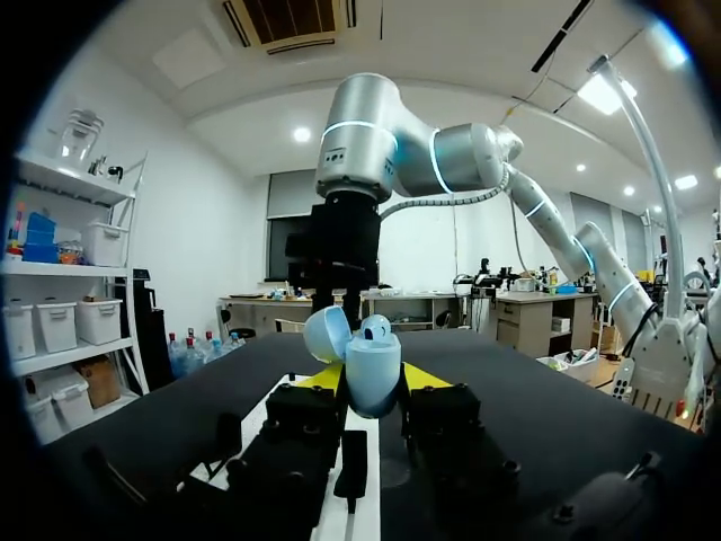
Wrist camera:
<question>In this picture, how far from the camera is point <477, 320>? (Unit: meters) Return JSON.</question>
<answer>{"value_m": 2.50}</answer>
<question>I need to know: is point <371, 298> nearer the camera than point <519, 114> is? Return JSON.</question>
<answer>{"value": false}</answer>
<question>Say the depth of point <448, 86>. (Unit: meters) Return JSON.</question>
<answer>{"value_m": 1.40}</answer>
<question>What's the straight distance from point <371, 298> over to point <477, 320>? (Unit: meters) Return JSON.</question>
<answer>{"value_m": 1.25}</answer>
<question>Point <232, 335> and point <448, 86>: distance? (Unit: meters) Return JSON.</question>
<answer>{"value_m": 2.72}</answer>
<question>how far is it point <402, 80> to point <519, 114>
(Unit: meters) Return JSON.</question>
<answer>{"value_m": 1.13}</answer>
